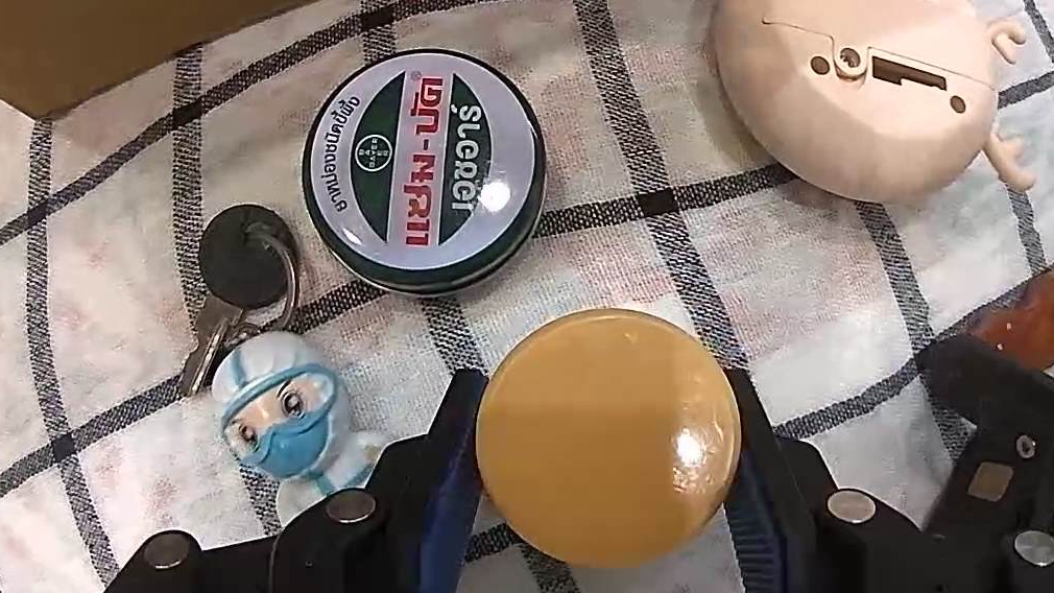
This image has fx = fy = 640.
The glossy amber round lid stays where it is. Does the round tin at (424, 172) need to be moved left or right to reach it? right
Is the glossy amber round lid under 6 cm wide? Yes or no? yes
Is the measured width of the round tin at (424, 172) above 9 cm? Yes or no? no
With respect to the glossy amber round lid, does the round tin at (424, 172) appear down or up in the frame? up
